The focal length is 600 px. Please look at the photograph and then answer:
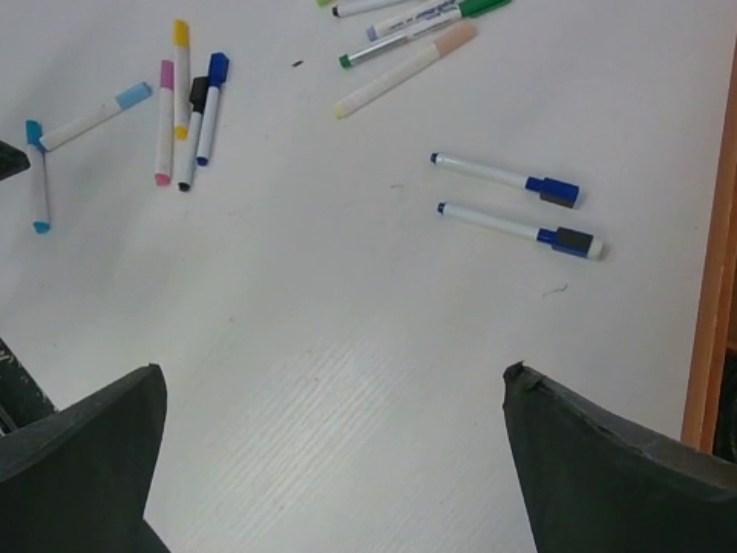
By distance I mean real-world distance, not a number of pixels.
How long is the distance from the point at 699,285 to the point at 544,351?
0.099m

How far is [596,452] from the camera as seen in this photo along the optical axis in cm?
9.6

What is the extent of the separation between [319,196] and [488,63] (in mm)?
159

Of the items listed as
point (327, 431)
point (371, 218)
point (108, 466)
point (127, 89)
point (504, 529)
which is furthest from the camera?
point (127, 89)

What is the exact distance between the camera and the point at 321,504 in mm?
388

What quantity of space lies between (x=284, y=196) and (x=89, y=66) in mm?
271

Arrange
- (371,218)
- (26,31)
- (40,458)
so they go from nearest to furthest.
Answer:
(40,458)
(371,218)
(26,31)

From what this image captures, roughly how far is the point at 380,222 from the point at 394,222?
10 millimetres

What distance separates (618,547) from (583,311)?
31.0cm

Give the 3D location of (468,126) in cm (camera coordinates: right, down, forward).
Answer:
(7.2, -10.9, 44.5)

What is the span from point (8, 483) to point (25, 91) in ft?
2.084

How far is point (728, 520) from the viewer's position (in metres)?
0.065

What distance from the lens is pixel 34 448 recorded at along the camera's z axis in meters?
0.088

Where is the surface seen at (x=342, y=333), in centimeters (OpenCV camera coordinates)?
(-1.9, 4.0, 42.1)

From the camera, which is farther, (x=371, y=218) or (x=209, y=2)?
(x=209, y=2)

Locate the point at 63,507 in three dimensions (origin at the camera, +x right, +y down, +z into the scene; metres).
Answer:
(-0.048, 0.036, 0.090)

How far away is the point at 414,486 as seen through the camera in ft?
1.233

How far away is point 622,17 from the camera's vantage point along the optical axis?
438 mm

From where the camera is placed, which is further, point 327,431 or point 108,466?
point 327,431

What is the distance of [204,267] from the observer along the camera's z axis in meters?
0.469

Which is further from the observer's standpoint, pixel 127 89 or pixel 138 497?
pixel 127 89

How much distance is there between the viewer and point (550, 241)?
39.2 centimetres

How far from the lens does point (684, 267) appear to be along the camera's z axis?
0.375 m
